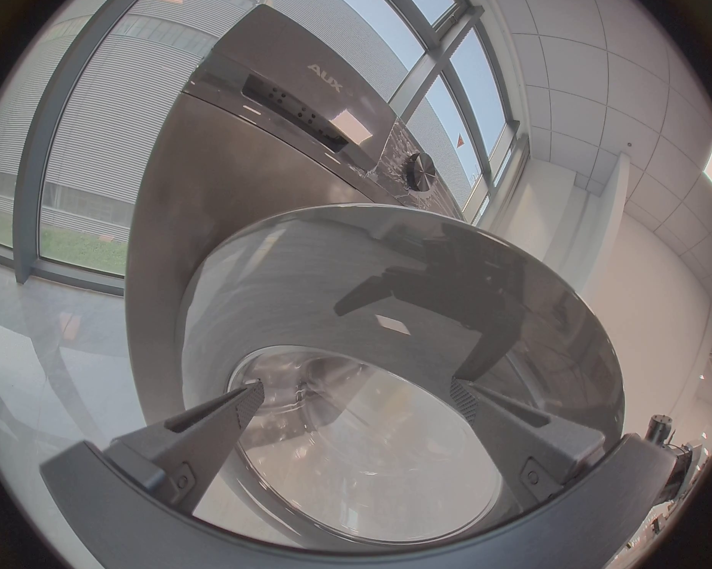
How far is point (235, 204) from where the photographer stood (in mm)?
168

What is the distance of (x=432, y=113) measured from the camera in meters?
1.036

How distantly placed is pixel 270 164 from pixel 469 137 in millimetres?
2075

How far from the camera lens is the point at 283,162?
0.171 meters

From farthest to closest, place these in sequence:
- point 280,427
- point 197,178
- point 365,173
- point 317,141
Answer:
point 280,427
point 365,173
point 317,141
point 197,178

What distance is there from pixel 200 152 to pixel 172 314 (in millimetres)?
175

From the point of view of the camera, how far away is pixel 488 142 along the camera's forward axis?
61.78 inches

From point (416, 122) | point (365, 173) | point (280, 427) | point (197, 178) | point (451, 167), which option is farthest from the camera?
point (451, 167)

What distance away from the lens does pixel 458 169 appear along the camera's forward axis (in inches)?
61.17

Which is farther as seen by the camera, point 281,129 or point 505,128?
point 505,128

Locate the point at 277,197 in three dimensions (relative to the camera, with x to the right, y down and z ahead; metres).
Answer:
(-0.083, -0.092, 0.189)

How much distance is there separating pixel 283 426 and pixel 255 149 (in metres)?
0.632

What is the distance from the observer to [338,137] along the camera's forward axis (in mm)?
181

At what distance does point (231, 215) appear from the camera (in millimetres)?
172

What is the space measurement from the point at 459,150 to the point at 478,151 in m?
0.347

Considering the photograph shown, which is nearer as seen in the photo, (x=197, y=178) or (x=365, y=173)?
(x=197, y=178)

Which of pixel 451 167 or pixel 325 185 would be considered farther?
pixel 451 167

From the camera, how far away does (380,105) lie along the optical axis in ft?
0.612

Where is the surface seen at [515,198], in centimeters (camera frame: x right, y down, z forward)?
(202.9, -109.7, 197.0)

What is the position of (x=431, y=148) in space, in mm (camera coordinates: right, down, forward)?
(552, -991, 1216)

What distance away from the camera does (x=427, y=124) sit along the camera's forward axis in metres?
1.063

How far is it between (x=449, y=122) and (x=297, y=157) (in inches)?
67.14

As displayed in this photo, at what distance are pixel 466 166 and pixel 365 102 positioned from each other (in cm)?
202.3
